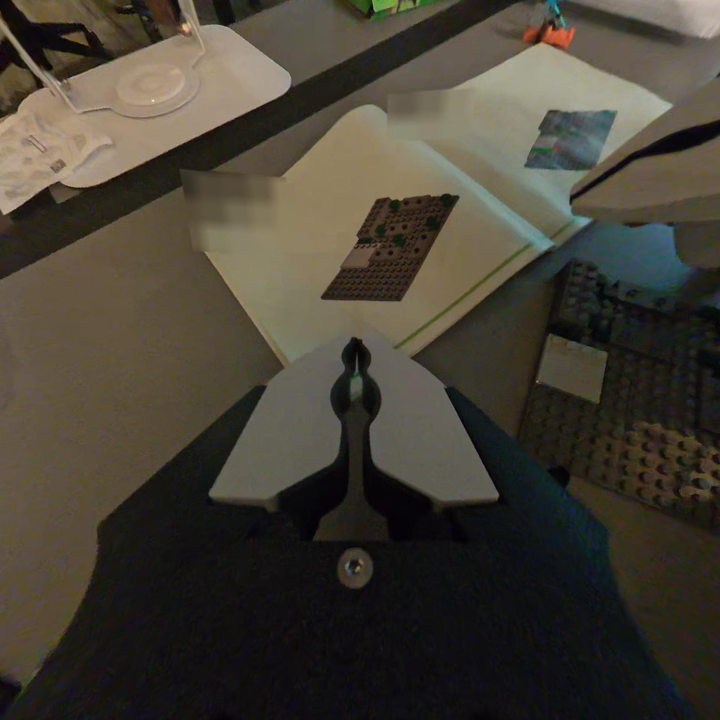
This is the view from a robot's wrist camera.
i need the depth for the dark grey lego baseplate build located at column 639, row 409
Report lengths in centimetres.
16.4
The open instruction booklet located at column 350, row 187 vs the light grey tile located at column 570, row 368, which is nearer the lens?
light grey tile
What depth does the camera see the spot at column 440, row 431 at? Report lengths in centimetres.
8.0
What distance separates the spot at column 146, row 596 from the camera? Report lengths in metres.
0.048
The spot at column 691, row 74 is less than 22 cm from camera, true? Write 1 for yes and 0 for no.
0
